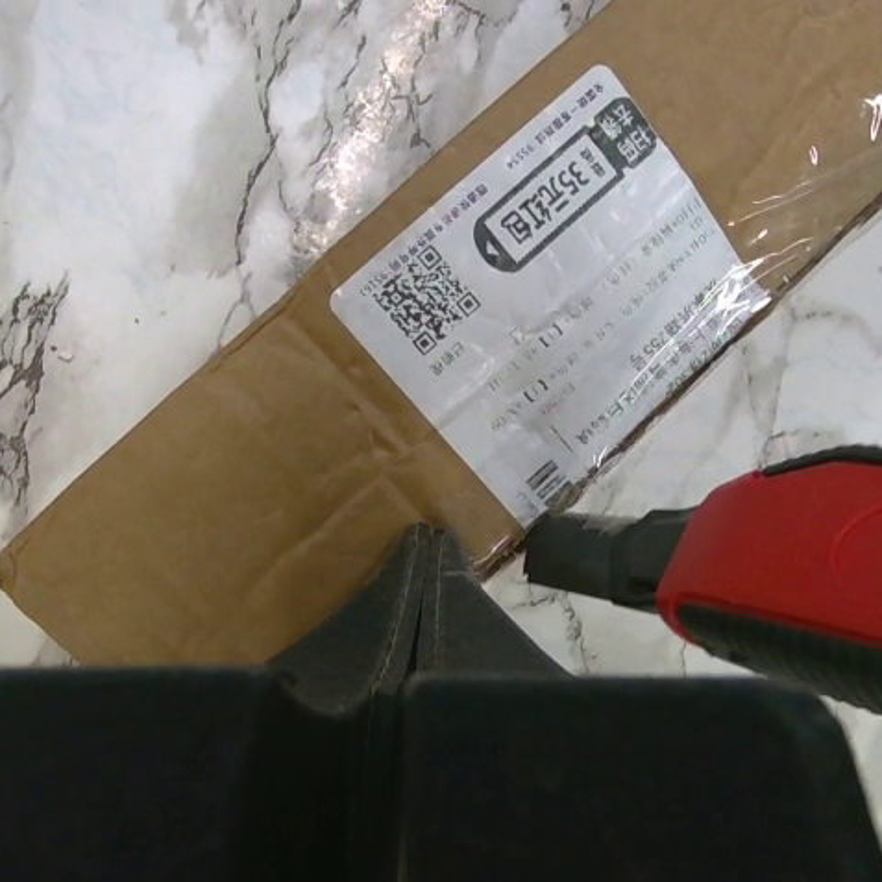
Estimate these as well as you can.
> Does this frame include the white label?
Yes.
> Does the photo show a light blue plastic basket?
No.
